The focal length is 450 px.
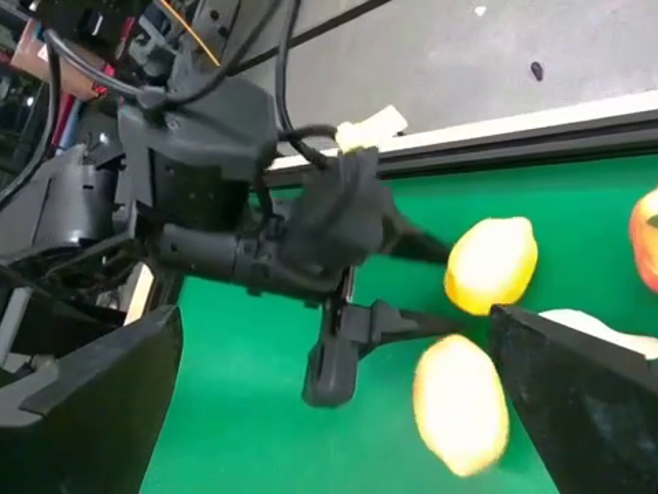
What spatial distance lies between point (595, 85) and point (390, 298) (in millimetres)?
1169

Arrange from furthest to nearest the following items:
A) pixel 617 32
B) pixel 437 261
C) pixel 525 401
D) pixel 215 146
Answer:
pixel 617 32
pixel 437 261
pixel 215 146
pixel 525 401

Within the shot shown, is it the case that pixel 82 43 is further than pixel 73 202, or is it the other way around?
pixel 82 43

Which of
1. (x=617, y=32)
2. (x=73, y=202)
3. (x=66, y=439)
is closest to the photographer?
(x=66, y=439)

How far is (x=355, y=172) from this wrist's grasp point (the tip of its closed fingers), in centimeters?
14.6

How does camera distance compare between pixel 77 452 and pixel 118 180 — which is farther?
pixel 118 180

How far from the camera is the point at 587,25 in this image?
4.249 feet

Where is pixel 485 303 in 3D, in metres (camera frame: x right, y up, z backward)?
(0.099, -0.036, -0.290)

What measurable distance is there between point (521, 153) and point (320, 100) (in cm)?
194.2

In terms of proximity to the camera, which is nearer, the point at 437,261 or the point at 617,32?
the point at 437,261

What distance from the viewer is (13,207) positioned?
0.26 m

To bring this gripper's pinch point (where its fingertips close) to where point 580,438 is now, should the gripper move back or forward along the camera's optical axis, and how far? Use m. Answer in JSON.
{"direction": "back", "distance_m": 0.029}

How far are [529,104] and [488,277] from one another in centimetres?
124.7

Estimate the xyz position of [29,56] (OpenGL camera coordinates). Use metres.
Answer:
(-1.451, 0.920, -2.051)

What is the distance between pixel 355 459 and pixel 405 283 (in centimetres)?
14.6

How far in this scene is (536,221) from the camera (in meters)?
0.31

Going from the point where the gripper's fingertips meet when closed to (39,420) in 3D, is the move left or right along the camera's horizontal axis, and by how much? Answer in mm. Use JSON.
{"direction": "left", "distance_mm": 41}

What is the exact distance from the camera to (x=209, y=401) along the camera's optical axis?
0.52 meters

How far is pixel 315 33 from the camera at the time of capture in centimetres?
234.4

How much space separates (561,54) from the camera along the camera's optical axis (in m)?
1.33

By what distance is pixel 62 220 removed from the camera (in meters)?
0.24

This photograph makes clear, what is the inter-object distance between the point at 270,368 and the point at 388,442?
0.534 ft

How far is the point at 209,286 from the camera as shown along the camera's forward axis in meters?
0.60

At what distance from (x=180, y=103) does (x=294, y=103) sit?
7.282 ft

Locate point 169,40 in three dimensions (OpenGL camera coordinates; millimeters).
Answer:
(-1257, 1620, -3416)

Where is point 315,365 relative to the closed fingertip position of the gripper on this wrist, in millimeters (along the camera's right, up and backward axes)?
(-11, -52, -156)

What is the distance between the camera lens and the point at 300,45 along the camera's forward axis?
2.42 meters
